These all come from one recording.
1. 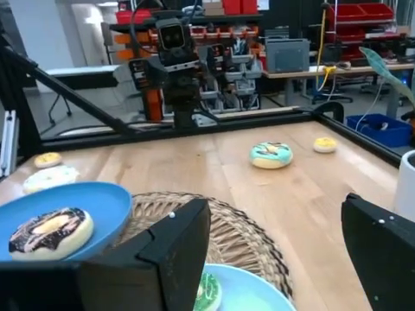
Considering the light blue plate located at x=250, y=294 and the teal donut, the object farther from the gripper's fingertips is the teal donut.
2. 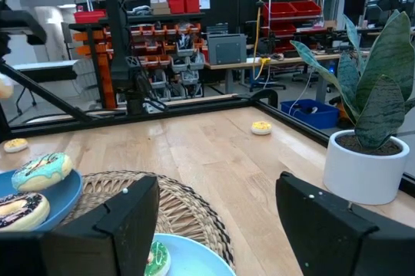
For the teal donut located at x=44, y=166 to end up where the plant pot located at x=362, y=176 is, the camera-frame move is 44.1 centimetres right, 1.0 centimetres down and 3.1 centimetres back.
